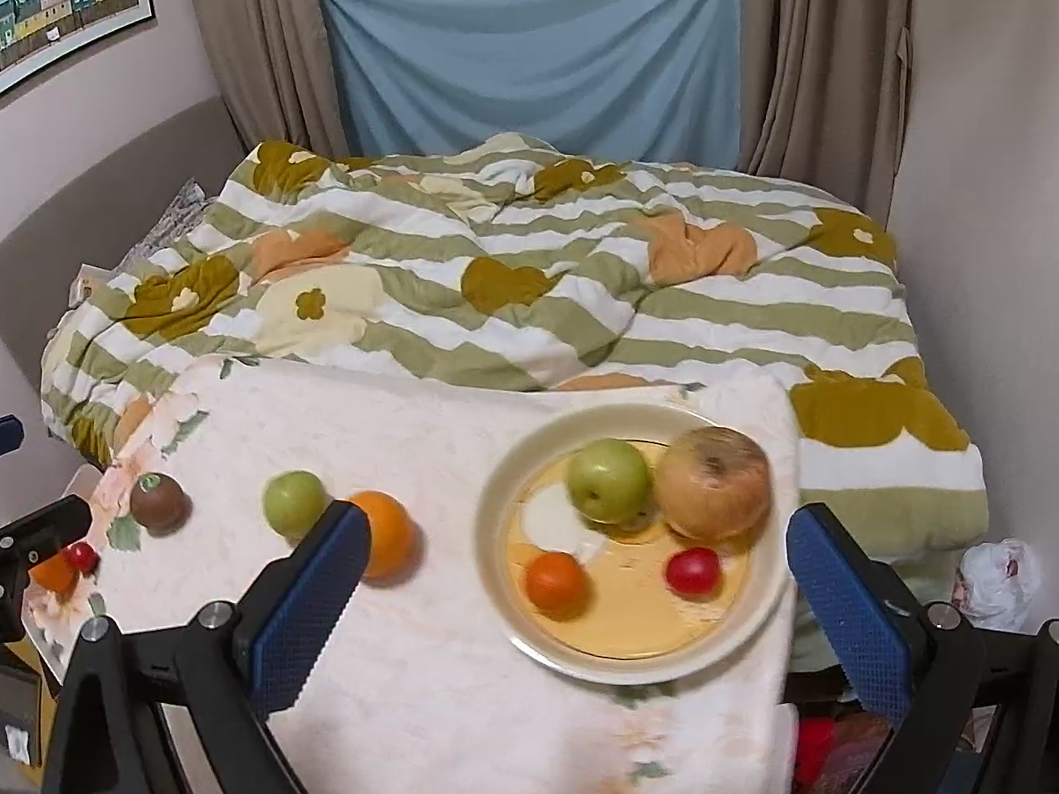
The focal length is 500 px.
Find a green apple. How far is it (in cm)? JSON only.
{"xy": [607, 481], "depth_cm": 29.4}
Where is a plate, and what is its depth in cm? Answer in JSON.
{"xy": [652, 423], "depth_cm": 35.8}
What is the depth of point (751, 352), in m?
0.684
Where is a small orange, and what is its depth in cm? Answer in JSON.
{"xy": [386, 515], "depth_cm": 29.2}
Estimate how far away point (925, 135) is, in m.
0.842
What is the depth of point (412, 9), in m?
1.210
